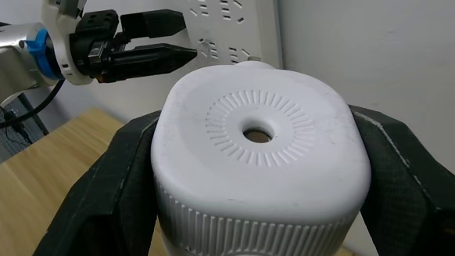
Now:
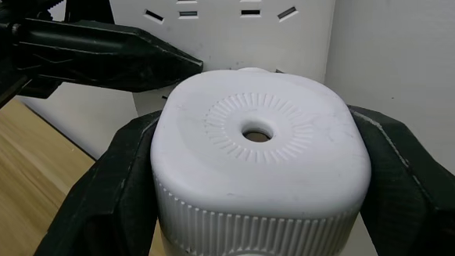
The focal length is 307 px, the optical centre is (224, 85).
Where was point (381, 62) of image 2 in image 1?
[340, 25]
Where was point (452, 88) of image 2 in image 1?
[385, 33]
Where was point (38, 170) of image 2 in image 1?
hidden
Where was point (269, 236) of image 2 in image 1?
on the gripper
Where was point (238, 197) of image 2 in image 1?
moved
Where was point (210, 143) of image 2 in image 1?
moved
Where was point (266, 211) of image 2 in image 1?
moved
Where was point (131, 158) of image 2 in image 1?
on the gripper
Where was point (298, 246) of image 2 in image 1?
on the gripper
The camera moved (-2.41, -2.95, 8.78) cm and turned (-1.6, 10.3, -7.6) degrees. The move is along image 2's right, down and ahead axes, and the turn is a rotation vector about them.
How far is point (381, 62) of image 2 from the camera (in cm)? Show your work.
Match in image 1: (340, 25)
Lens distortion: small
Without the rotation = (340, 25) rotated by (1.6, -10.3, 7.6) degrees = (288, 31)
Parallax in x = 288 − 381 = -93 px
Pixels from centre = 288 − 224 = 64 px
Depth = (focal length × move right − pixels from centre × move ahead) ÷ parallax = (307 × (-2.41) − 64 × 8.78) ÷ (-93) = (-739.87 − 561.92) ÷ (-93) = -1301.79 ÷ (-93) = 14.0 cm
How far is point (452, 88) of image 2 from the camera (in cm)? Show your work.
Match in image 1: (385, 33)
Lens distortion: too large to triangulate
Depth by eye ≈ 12.8 cm
